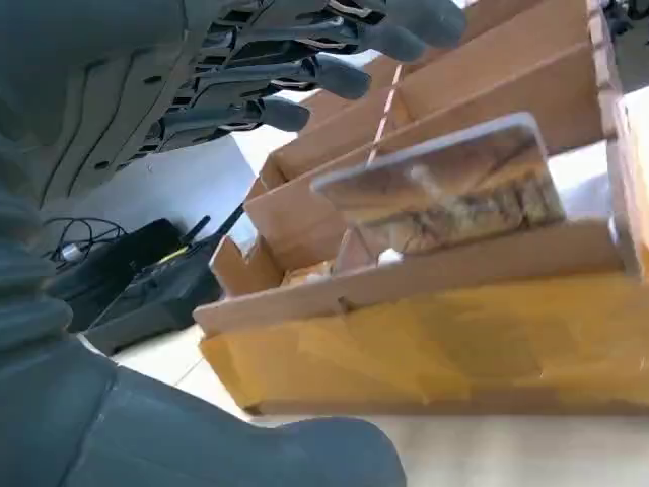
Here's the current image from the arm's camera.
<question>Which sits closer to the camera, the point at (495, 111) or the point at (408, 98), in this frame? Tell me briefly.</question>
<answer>The point at (495, 111) sits closer.</answer>
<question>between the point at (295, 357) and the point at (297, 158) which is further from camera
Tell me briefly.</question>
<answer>Looks like the point at (297, 158).</answer>
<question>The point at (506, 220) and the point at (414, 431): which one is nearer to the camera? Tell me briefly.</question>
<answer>The point at (506, 220), it seems.</answer>
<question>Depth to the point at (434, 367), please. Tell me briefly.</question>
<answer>That's 161 mm.</answer>
